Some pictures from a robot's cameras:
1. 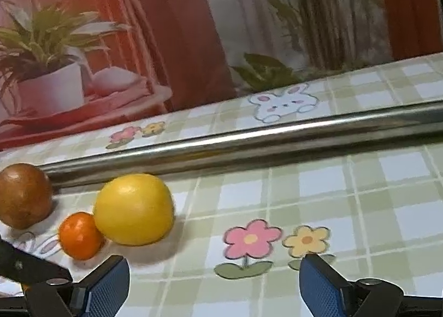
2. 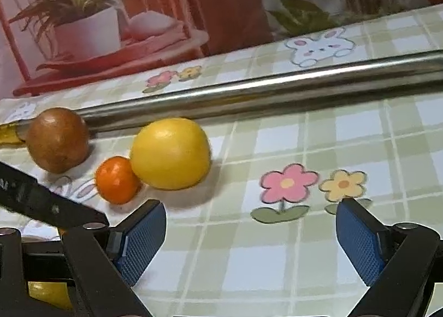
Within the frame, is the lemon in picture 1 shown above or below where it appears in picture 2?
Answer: Below.
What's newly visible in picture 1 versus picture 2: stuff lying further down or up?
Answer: Up.
